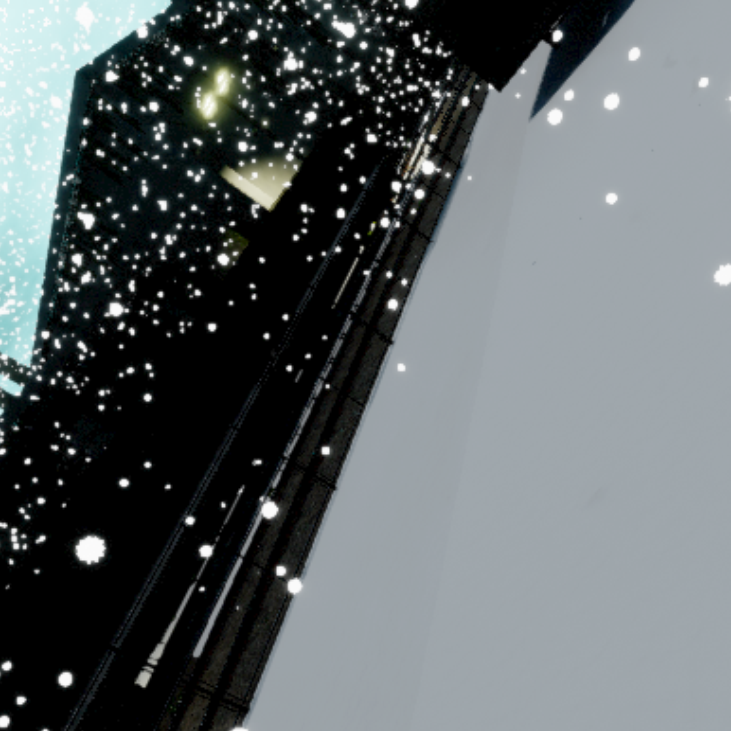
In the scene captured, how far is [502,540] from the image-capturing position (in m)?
5.08

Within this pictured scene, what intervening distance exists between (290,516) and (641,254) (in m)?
7.93

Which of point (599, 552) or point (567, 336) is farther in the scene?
point (567, 336)

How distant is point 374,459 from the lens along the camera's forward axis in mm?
10194

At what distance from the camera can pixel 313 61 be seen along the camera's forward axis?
45.1 m

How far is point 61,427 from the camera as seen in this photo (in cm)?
3198

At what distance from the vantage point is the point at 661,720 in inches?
113

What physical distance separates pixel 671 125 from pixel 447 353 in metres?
4.55

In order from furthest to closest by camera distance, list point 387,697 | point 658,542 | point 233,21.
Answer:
point 233,21 > point 387,697 > point 658,542

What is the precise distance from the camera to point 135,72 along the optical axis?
34.7m

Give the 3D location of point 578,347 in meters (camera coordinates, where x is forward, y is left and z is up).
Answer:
(6.05, -2.07, 0.13)

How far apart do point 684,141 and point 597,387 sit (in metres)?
3.19

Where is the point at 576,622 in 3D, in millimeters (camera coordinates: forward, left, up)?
(3796, -1383, -1693)

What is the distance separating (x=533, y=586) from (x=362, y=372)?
10.0m

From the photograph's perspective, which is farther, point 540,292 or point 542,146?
point 542,146

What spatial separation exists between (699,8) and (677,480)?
7705 millimetres

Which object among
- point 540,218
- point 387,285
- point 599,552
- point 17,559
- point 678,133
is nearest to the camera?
point 599,552

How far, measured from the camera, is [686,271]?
5.24 meters

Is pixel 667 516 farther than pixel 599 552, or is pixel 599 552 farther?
pixel 599 552

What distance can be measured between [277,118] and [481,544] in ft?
126

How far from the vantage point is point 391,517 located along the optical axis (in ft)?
27.2

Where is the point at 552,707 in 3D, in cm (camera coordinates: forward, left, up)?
(351, -116, -212)

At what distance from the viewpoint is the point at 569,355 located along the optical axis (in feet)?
20.0
